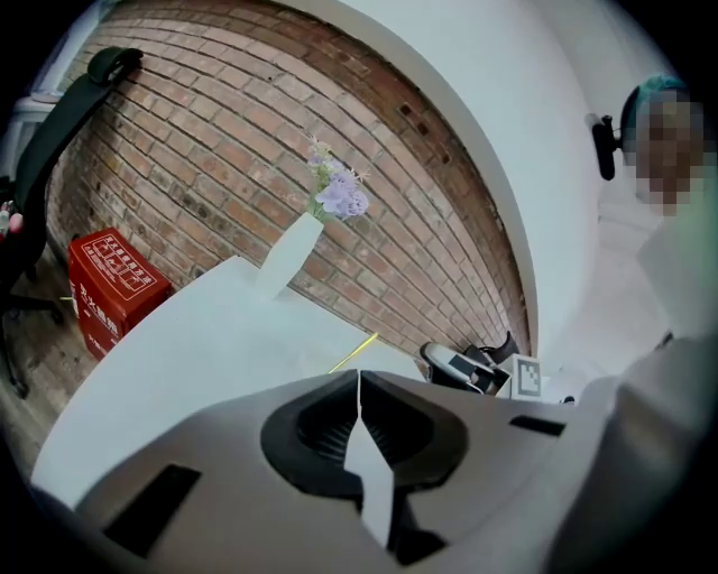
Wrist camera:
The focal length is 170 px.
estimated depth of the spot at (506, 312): 86.2 cm.
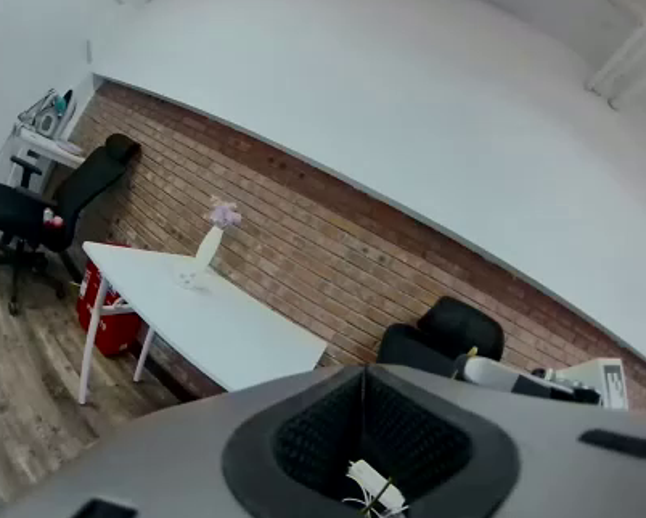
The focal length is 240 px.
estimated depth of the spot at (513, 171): 84.3 cm.
